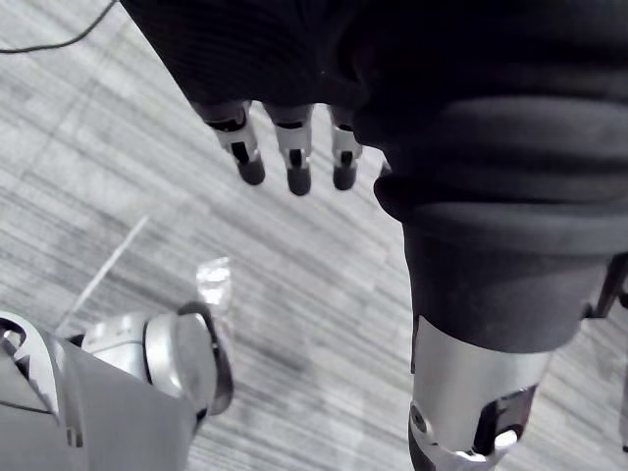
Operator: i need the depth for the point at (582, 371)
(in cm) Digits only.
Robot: 100.9
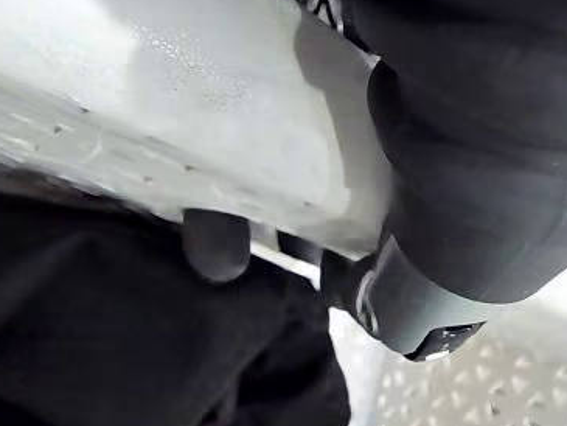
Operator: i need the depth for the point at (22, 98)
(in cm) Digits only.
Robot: 7.1
